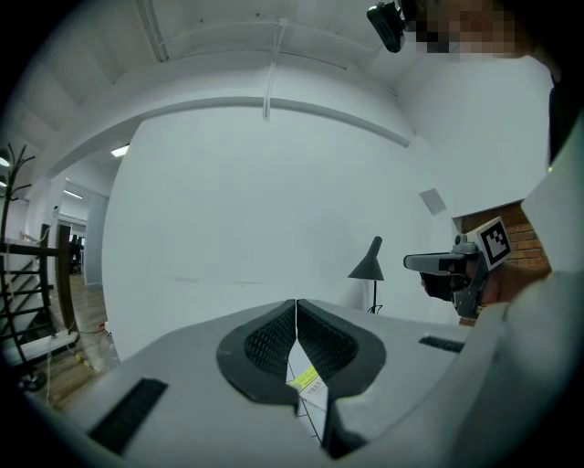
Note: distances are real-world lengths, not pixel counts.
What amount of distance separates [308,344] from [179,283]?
0.72 metres

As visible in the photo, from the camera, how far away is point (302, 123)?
0.76m

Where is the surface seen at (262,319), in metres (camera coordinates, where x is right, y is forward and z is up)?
(-0.018, 0.074, -0.052)

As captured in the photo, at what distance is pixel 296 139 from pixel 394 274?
102.9 cm

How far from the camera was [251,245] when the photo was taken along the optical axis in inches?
24.05

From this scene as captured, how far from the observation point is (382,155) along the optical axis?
854mm

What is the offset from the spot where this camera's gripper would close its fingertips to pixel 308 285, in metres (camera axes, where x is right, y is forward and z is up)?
(0.071, 0.520, -0.199)

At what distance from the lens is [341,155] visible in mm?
774

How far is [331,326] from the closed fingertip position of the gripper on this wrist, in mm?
46

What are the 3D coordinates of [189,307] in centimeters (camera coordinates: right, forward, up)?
(-48.4, 51.3, -35.2)

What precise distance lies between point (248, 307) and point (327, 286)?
15.17 inches

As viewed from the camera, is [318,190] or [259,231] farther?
[318,190]

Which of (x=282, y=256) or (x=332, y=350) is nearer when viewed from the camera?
(x=332, y=350)

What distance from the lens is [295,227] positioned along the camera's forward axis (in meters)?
0.66

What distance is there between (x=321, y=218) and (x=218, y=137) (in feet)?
2.48

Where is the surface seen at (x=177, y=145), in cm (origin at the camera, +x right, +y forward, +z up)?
(-68.9, 60.2, 52.4)

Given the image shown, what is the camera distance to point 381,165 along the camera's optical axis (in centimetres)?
83.3

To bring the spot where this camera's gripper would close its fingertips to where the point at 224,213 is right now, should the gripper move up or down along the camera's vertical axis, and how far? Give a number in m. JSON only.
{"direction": "up", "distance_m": 0.145}

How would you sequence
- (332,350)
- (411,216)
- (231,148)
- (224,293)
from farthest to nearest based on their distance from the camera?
(411,216) > (231,148) > (224,293) > (332,350)

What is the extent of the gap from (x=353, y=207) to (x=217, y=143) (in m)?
0.86

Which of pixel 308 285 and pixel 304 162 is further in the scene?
pixel 304 162

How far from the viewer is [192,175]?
0.60 metres

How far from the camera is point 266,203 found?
0.65 m

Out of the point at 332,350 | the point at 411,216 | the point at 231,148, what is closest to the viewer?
the point at 332,350

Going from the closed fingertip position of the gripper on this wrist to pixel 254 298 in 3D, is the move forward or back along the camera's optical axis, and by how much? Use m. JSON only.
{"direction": "forward", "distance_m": 0.466}

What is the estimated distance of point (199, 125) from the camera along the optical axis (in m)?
0.64

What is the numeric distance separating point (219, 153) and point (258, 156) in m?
0.22
